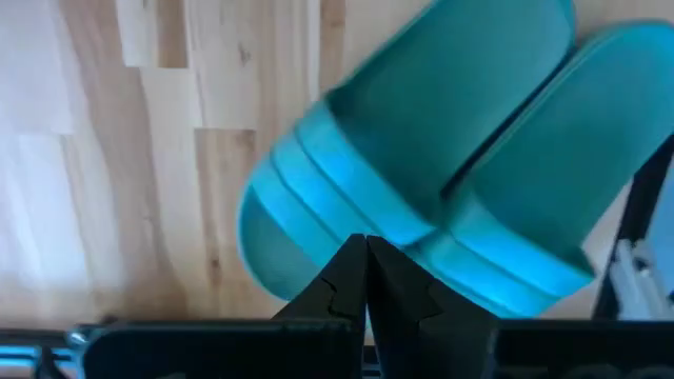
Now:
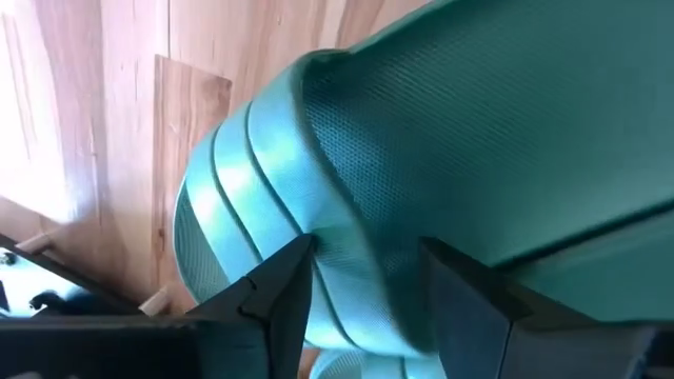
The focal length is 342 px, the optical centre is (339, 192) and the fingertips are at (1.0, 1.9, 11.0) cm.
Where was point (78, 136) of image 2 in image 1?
[132, 206]
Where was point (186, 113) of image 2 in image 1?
[224, 162]
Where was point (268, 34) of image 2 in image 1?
[274, 96]
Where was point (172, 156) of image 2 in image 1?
[217, 198]
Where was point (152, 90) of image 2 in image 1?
[194, 153]
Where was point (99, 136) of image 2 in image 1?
[151, 202]
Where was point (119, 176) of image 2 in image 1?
[172, 226]
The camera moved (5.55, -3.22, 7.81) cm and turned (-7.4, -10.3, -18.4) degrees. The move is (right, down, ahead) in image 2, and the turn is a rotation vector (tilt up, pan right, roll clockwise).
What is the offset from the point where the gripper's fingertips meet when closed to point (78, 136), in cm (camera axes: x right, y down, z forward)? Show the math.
In image 1: (132, 206)
Lens distortion: small
Corrected for the turn = (132, 206) rotated by (7.4, 10.3, 18.4) degrees = (218, 111)
Shift in x = 218 - 78 = 140 px
Pixels from centre = 218 - 339 = -121 px
Depth = (focal length * move right - pixels from centre * move ahead) / shift = (342 * 5.55 - (-121) * 7.81) / 140 = (1898.1 - (-945.01)) / 140 = 2843.11 / 140 = 20.3 cm
Right of the camera ≈ -15.7 cm
Down from the camera ≈ -3.4 cm
From the fingertips = (right, down, depth) - fingertips = (-15.7, -3.4, 20.3) - (1.0, 1.9, 11.0) = (-16.7, -5.3, 9.3) cm
Between the fingers? no
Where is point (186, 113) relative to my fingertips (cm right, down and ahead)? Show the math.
In image 1: (224, 162)
Lens distortion: small
Corrected for the turn = (224, 162) rotated by (7.4, 10.3, 18.4) degrees = (308, 95)
Shift in x = 308 - 186 = 122 px
Pixels from centre = 308 - 339 = -31 px
Depth = (focal length * move right - pixels from centre * move ahead) / shift = (342 * 5.55 - (-31) * 7.81) / 122 = (1898.1 - (-242.11)) / 122 = 2140.21 / 122 = 17.5 cm
Right of the camera = (x - centre x) * depth / focal length = (186 - 339) * 17.5 / 342 = -7.8 cm
Down from the camera = (y - centre y) * depth / focal length = (113 - 192) * 17.5 / 342 = -4.0 cm
From the fingertips = (right, down, depth) - fingertips = (-7.8, -4.0, 17.5) - (1.0, 1.9, 11.0) = (-8.8, -5.9, 6.5) cm
Between the fingers? no
